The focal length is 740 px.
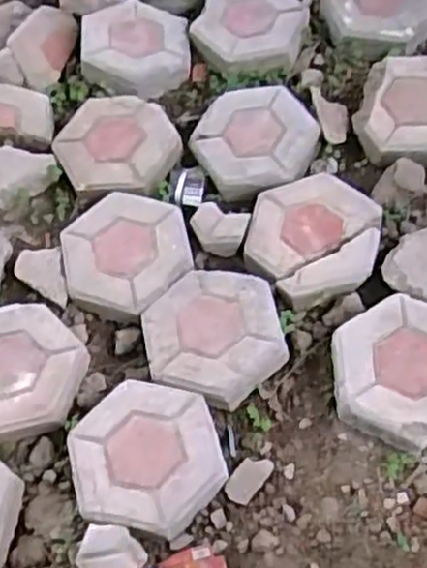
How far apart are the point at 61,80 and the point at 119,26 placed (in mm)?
147

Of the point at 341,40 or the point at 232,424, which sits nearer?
the point at 232,424

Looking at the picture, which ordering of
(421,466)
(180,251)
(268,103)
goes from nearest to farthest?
(421,466), (180,251), (268,103)

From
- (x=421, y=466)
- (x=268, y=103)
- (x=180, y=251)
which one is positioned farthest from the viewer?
(x=268, y=103)

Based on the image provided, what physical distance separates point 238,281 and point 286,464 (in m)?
0.287

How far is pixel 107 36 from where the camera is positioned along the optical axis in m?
1.374

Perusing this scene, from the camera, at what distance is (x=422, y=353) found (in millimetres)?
1036

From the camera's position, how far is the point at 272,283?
115.9cm

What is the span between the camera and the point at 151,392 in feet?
3.455

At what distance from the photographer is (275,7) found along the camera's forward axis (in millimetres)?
1449

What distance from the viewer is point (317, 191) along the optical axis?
121.5cm

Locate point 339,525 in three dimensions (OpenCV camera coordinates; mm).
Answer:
(165, 318, 977)

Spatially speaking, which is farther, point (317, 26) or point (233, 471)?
point (317, 26)

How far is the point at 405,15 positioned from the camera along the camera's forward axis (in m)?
1.374

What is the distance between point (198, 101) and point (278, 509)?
2.509ft

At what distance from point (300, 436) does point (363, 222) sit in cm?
34.8

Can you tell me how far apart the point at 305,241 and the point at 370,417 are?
301 millimetres

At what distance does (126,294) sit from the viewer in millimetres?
1146

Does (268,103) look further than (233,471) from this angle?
Yes

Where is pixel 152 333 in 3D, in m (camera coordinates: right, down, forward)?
(-0.090, 0.073, 1.101)

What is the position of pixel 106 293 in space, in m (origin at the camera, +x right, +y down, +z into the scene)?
(-0.165, 0.015, 1.151)

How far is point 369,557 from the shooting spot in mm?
956

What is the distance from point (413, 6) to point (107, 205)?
26.62 inches
